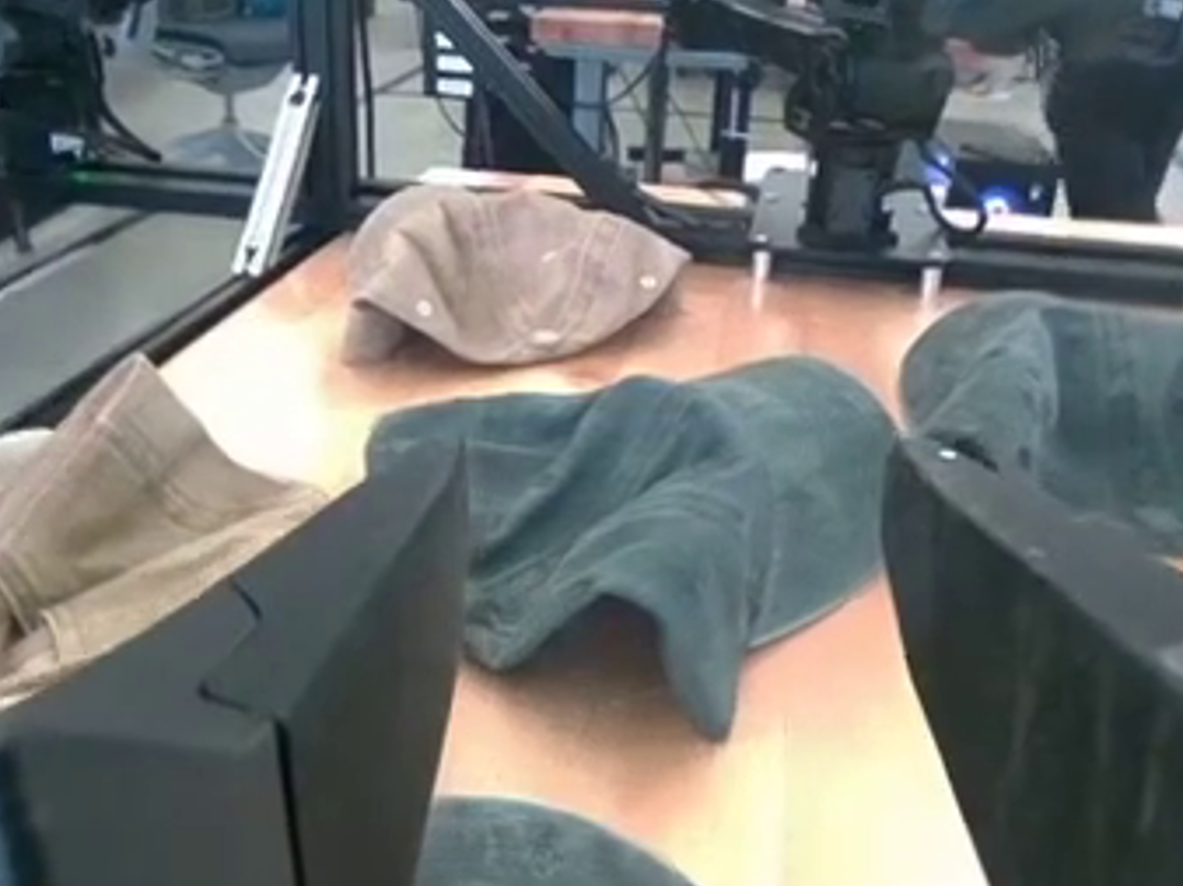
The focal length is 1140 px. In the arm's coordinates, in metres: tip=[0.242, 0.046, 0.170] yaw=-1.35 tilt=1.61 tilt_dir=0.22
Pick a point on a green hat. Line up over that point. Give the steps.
Green hat: pixel (1111, 400)
Going straight down, the gripper lands: below the picture
Error right in the picture ≈ 0.230 m
Error up in the picture ≈ 0.354 m
Picture right, in the arm's axes = (cos(yaw), sin(yaw)) = (cos(-1.35), sin(-1.35)) = (0.219, -0.976)
Picture up, in the arm's axes = (-sin(yaw), cos(yaw)) = (0.976, 0.219)
Move = error right × picture right + error up × picture up = 0.230 × (0.219, -0.976) + 0.354 × (0.976, 0.219) = (0.396, -0.147) m
Goal = tip + move = (0.242, 0.046) + (0.396, -0.147) = (0.638, -0.101) m
Length of the move = √(0.396² + (-0.147)²) = 0.422 m
Lined up before the move (within 0.02 m)? 0.422 ≥ 0.02, so no
